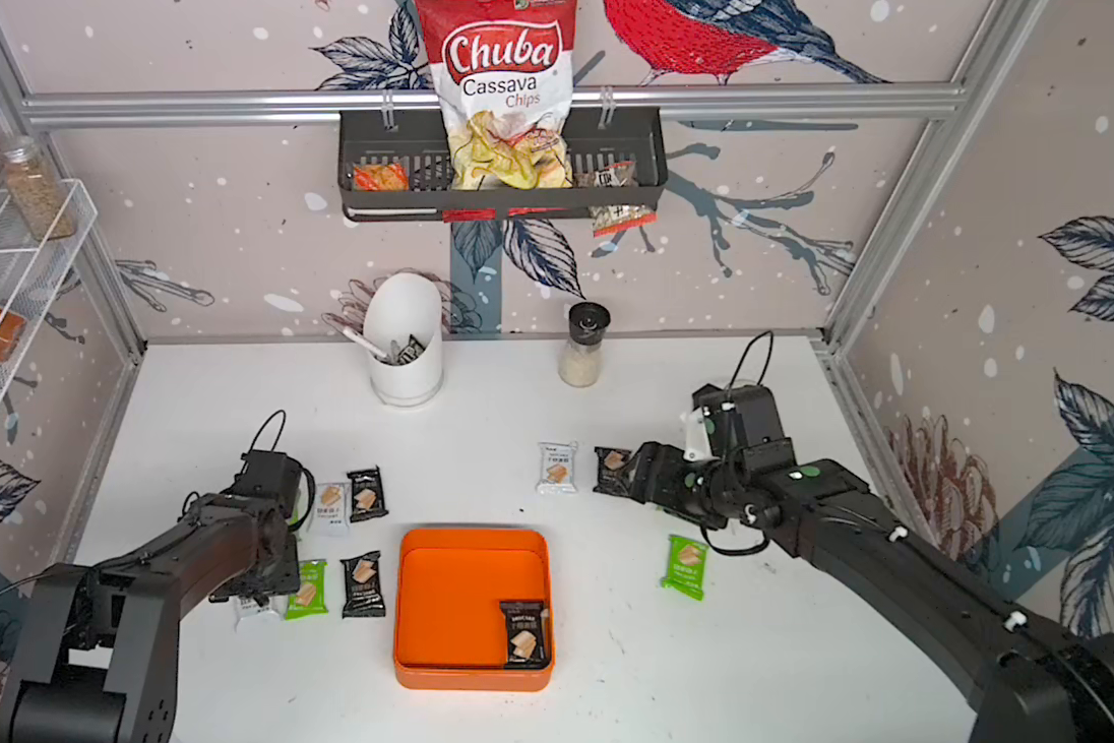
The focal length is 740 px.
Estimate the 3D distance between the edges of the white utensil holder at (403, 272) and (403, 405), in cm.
19.6
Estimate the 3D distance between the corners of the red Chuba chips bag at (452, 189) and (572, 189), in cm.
14.6
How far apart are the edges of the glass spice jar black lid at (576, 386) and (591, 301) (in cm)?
13.5
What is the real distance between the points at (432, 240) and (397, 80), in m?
0.254
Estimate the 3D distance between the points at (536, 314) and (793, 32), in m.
0.534
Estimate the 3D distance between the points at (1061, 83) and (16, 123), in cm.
123.1
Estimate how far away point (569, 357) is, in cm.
113.6
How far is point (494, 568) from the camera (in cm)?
96.8
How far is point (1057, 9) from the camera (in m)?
0.832
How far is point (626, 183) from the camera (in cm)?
91.8
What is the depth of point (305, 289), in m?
1.209
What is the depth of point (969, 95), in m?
0.917
